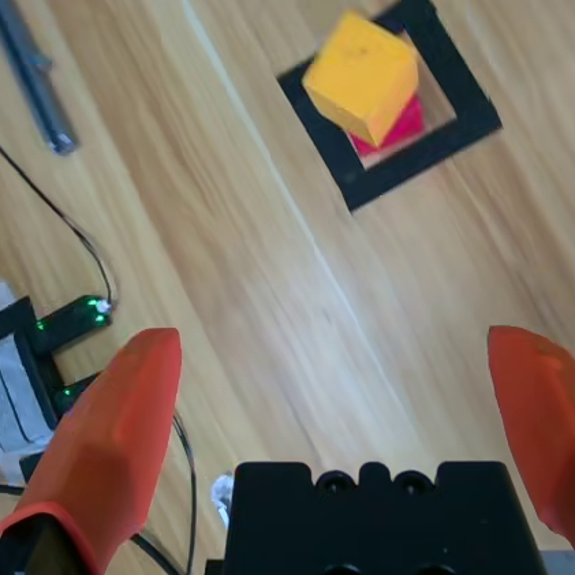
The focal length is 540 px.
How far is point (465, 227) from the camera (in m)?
0.316
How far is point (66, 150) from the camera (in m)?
0.367
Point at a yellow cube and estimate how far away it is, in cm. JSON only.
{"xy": [362, 73], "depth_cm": 25.0}
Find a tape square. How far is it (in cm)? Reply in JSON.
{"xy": [451, 79], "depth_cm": 31.9}
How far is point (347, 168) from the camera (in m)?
0.331
